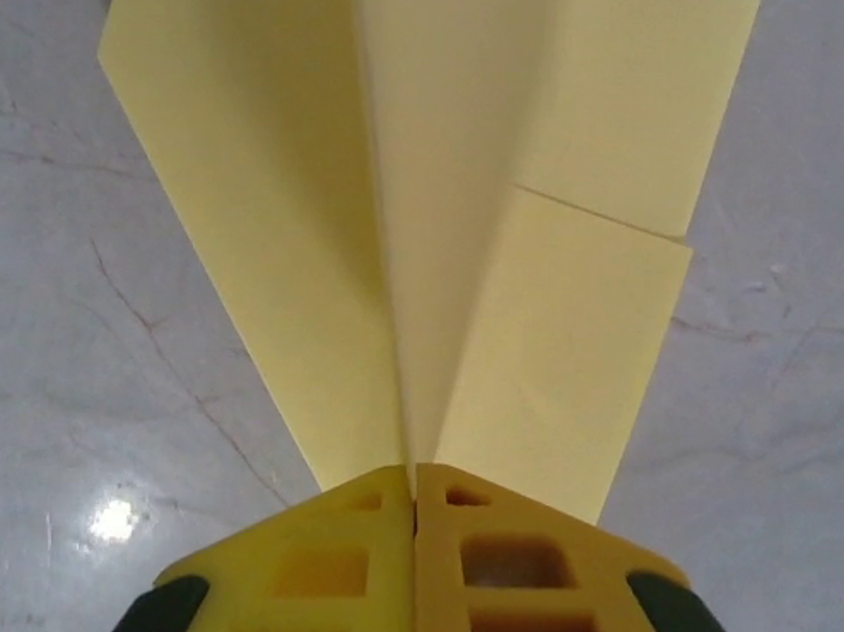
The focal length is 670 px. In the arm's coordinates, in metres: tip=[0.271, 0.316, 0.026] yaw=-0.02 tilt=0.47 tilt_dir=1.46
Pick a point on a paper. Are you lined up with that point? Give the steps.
Paper: at (421, 74)
Spot straight below the gripper: (410, 474)
Gap right in the image ≈ 0.002 m
Gap up in the image ≈ 0.062 m
Image right, in the arm's axes = (cos(yaw), sin(yaw)) = (cos(-0.02), sin(-0.02)) = (1.000, -0.020)
Image up, in the arm's axes = (-sin(yaw), cos(yaw)) = (0.020, 1.000)
Move = gap right * image right + gap up * image up = 0.002 * (1.000, -0.020) + 0.062 * (0.020, 1.000) = (0.003, 0.062) m
Goal = tip + move = (0.271, 0.316) + (0.003, 0.062) = (0.274, 0.378) m
Distance to move = sqrt(0.003^2 + 0.062^2) = 0.062 m
Lined up (within 0.02 m)? 0.062 >= 0.02, so no
